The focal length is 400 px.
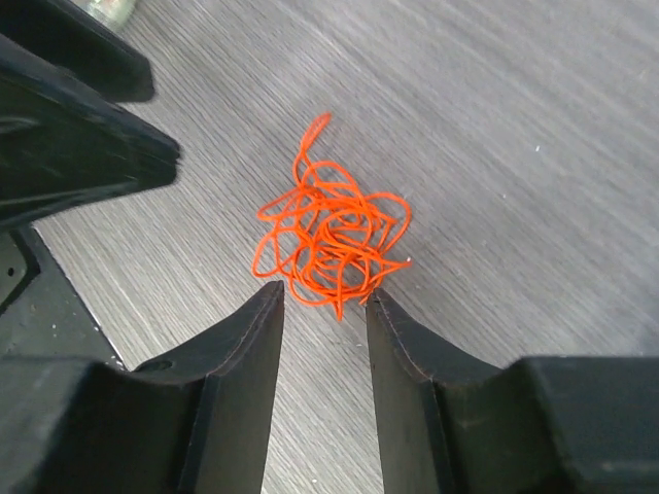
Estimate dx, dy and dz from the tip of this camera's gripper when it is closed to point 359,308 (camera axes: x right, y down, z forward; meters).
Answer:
(0.017, 0.013, 0.056)

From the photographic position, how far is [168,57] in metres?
0.252

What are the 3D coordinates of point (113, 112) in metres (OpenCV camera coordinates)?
(-0.053, -0.033, 0.098)

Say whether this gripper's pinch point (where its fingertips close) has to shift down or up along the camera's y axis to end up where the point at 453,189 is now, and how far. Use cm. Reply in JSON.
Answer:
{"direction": "up", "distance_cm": 4.5}

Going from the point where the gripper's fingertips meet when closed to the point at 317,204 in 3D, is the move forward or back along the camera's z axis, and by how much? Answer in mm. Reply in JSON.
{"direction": "forward", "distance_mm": 62}

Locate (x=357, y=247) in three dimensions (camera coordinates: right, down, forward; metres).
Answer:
(0.014, 0.000, 0.205)

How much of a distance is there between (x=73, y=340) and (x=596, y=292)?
30.0cm

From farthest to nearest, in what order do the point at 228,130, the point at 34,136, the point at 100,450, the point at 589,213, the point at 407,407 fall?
the point at 228,130
the point at 589,213
the point at 34,136
the point at 407,407
the point at 100,450

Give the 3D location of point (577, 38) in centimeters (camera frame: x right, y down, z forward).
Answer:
(11.2, -9.4, 18.1)

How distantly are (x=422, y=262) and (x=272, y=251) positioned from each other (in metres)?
0.081

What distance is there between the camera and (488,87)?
19.2 centimetres

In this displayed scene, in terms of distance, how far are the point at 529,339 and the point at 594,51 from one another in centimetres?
13.2

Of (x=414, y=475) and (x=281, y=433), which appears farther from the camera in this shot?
(x=281, y=433)

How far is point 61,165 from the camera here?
0.098 metres

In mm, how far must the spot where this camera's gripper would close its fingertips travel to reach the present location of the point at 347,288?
58

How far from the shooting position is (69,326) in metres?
0.263

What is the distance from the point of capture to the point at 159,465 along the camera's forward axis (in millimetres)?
51

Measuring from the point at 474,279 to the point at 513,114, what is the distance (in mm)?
79

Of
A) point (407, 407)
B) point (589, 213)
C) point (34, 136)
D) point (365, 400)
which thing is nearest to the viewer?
point (407, 407)

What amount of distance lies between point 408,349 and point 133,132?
0.279 ft

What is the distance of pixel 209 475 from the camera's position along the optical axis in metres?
0.069

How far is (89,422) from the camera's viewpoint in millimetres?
36

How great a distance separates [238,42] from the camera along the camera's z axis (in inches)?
9.30

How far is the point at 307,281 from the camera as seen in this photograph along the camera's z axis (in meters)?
0.210

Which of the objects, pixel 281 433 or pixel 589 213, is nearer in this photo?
pixel 589 213
